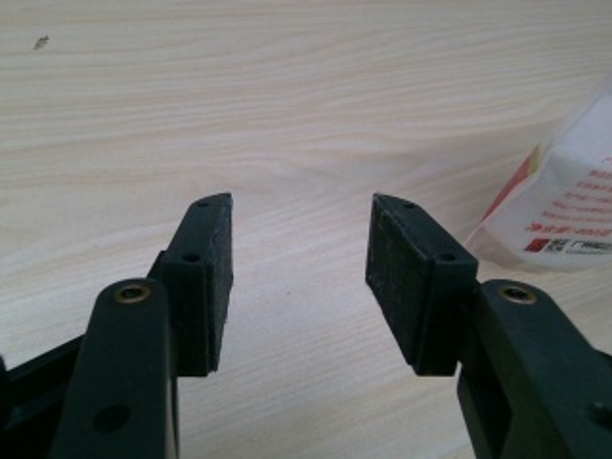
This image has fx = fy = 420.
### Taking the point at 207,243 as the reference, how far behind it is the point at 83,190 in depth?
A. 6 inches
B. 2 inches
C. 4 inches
C

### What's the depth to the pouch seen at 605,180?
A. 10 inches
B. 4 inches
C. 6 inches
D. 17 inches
C

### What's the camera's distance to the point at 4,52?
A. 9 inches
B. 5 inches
A

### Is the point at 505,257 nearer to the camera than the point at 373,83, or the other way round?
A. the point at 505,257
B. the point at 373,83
A

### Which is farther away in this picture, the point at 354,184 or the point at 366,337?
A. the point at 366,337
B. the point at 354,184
B

